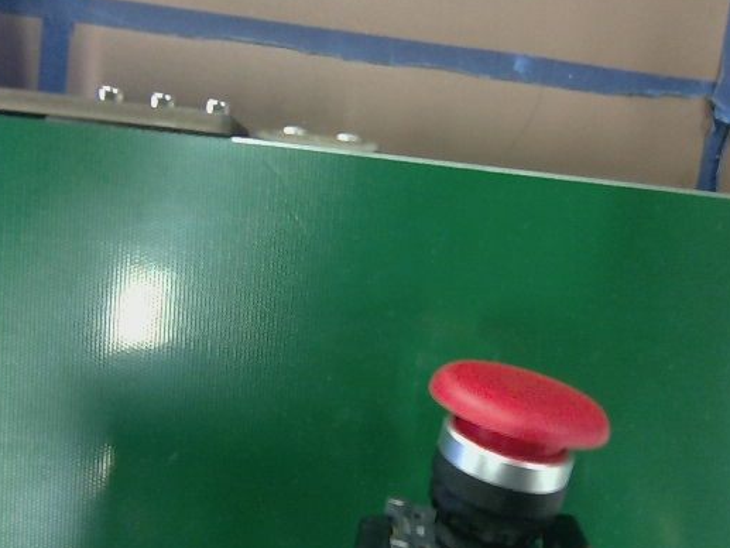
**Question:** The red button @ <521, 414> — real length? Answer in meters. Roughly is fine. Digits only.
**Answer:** 0.04

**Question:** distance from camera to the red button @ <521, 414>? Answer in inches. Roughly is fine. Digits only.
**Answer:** 5

